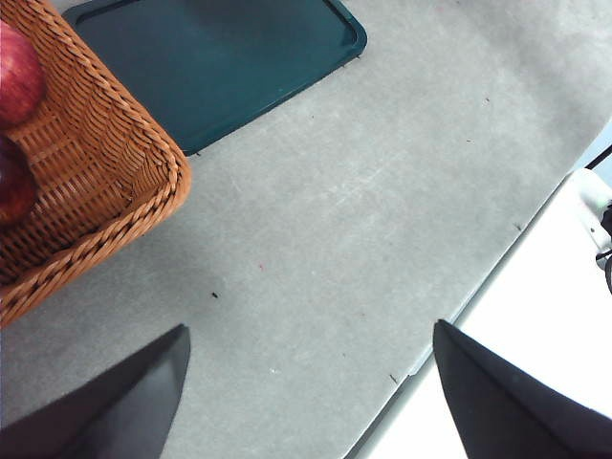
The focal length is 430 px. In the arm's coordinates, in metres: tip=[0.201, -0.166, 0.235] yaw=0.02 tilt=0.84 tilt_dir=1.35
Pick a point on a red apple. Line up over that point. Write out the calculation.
Red apple: pixel (22, 76)
Where the gripper would land: (236, 398)
Offset right in the image ≈ -0.158 m
Offset up in the image ≈ 0.182 m
Image right, in the arm's axes = (cos(yaw), sin(yaw)) = (cos(0.02), sin(0.02)) = (1.000, 0.020)
Image up, in the arm's axes = (-sin(yaw), cos(yaw)) = (-0.020, 1.000)
Move = offset right × image right + offset up × image up = -0.158 × (1.000, 0.020) + 0.182 × (-0.020, 1.000) = (-0.162, 0.179) m
Target = tip + move = (0.201, -0.166) + (-0.162, 0.179) = (0.039, 0.013) m
Distance to move = √((-0.162)² + 0.179²) = 0.241 m
Already lined up (within 0.02 m)? 0.241 ≥ 0.02, so no
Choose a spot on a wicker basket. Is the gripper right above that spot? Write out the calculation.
Wicker basket: pixel (111, 172)
Where the gripper would land: (236, 398)
Offset right in the image ≈ -0.108 m
Offset up in the image ≈ 0.155 m
Image right, in the arm's axes = (cos(yaw), sin(yaw)) = (cos(0.02), sin(0.02)) = (1.000, 0.020)
Image up, in the arm's axes = (-sin(yaw), cos(yaw)) = (-0.020, 1.000)
Move = offset right × image right + offset up × image up = -0.108 × (1.000, 0.020) + 0.155 × (-0.020, 1.000) = (-0.111, 0.153) m
Target = tip + move = (0.201, -0.166) + (-0.111, 0.153) = (0.090, -0.013) m
Distance to move = √((-0.111)² + 0.153²) = 0.189 m
Lined up (within 0.02 m)? 0.189 ≥ 0.02, so no
